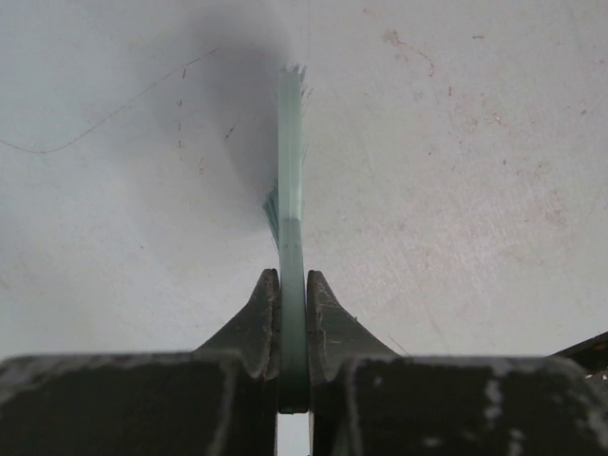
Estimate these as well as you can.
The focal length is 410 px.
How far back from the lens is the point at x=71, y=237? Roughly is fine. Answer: 29 centimeters
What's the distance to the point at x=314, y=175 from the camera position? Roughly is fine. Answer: 28 centimeters
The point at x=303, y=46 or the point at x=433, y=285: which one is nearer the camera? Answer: The point at x=303, y=46
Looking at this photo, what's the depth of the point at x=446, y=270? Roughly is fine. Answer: 30 centimeters
